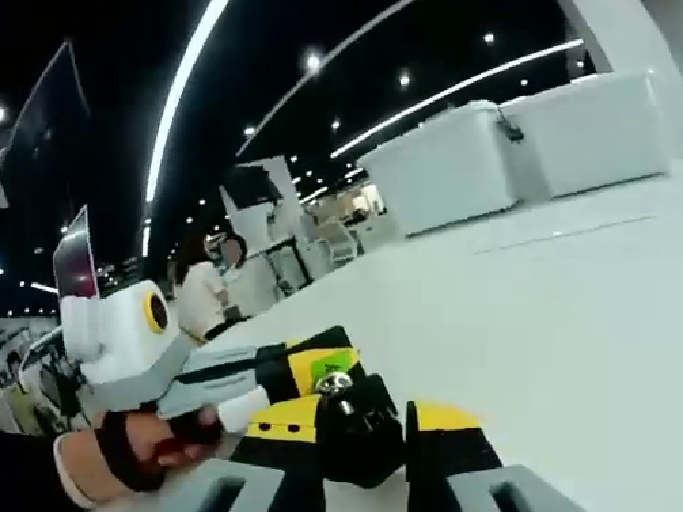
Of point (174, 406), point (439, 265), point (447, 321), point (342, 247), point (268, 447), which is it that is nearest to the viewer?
point (268, 447)

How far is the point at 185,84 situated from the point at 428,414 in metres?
2.892

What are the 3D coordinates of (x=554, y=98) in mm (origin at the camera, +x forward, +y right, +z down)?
(402, 432, -335)

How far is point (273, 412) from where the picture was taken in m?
0.088

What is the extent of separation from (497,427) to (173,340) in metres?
0.200

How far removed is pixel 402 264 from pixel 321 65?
327.2cm

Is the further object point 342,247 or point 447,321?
point 342,247

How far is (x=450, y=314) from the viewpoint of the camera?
0.802ft

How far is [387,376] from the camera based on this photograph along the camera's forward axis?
190 mm

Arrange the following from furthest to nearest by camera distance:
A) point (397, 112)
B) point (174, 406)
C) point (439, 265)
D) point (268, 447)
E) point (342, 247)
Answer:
point (397, 112) → point (342, 247) → point (439, 265) → point (174, 406) → point (268, 447)

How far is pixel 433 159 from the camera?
0.668 metres

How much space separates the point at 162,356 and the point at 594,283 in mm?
316

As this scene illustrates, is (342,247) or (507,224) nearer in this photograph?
(507,224)

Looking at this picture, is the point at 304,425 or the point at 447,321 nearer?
the point at 304,425

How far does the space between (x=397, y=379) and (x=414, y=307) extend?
127 millimetres

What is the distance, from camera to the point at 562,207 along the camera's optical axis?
1.395 feet

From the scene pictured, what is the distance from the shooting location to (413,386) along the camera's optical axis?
167 mm

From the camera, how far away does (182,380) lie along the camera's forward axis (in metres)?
0.148

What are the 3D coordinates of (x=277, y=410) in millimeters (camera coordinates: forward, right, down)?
(89, -24, 55)

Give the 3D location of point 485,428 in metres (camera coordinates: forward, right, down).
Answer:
(0.104, 0.066, 0.082)

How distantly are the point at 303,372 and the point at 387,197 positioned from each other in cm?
72.6

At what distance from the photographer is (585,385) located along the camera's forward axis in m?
0.090

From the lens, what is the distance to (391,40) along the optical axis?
2.857 meters
